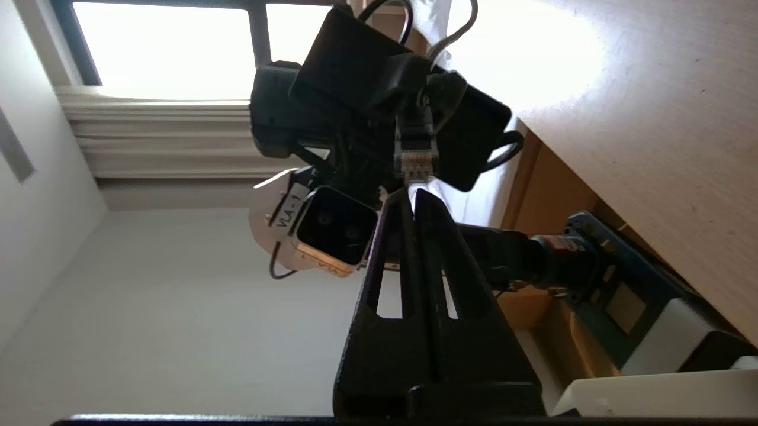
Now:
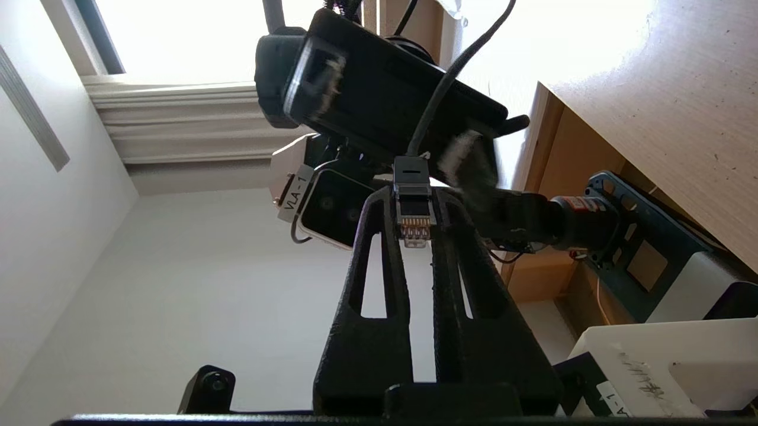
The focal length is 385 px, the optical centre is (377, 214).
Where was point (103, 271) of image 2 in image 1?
[63, 290]
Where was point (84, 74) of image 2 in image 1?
[58, 84]
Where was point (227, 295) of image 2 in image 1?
[196, 319]
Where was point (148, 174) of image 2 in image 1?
[120, 189]
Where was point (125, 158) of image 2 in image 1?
[96, 171]
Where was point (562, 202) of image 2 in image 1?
[542, 240]
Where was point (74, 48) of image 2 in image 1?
[49, 58]
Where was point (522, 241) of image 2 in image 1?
[504, 279]
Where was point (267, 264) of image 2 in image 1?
[241, 286]
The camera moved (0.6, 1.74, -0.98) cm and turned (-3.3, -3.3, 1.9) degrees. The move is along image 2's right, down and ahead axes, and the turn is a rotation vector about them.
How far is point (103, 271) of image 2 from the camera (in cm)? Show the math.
Match in image 1: (63, 290)
Lens distortion: small
Without the rotation = (63, 290) rotated by (3.3, 3.3, -1.9) degrees = (103, 274)
Parallax in y = 274 - 271 = 3 px, too small to triangulate
Depth by eye ≈ 210.2 cm
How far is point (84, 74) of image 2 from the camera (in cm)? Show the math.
Match in image 1: (58, 84)
Lens distortion: small
Without the rotation = (58, 84) rotated by (3.3, 3.3, -1.9) degrees = (84, 75)
Parallax in y = 75 - 74 = 1 px, too small to triangulate
Depth by eye ≈ 225.9 cm
